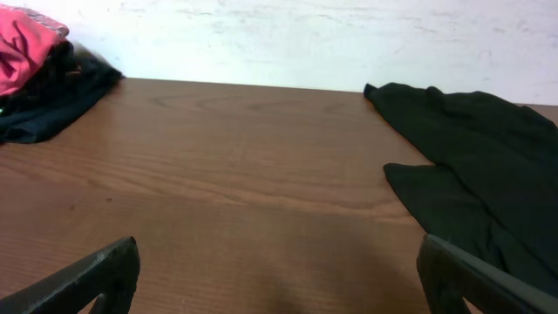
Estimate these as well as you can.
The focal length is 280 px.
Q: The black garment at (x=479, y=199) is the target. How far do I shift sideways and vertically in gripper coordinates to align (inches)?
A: right 9.2in, down 4.3in
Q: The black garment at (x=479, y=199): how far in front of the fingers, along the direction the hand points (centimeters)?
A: roughly 20.4cm
